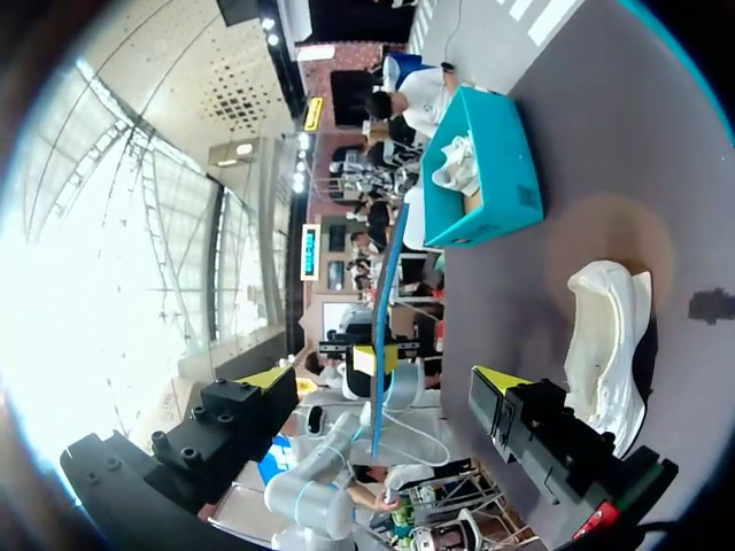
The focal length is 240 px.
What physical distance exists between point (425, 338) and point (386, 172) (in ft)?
11.054

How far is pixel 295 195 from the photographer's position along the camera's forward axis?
21.609 ft

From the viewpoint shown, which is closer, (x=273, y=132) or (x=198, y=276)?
(x=198, y=276)

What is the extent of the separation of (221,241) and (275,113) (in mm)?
3837

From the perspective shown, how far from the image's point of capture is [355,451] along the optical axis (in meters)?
0.835

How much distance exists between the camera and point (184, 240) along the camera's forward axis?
4354 millimetres

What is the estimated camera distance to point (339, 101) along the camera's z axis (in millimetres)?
5000

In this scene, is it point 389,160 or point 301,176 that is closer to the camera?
point 389,160

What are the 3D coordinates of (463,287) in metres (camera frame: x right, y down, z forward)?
(0.262, 0.017, 0.770)

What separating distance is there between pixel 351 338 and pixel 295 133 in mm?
7031

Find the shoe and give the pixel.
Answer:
(608, 332)

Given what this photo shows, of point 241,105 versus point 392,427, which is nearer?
point 392,427

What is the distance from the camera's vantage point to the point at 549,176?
13.24 inches

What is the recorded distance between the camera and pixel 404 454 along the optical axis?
83.8 centimetres

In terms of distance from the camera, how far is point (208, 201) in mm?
5048

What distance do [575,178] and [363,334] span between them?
41.9cm

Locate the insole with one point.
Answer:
[381, 324]

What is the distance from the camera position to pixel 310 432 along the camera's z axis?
2.979 feet

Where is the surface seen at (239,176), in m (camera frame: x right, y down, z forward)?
(-4.100, -3.020, 5.502)
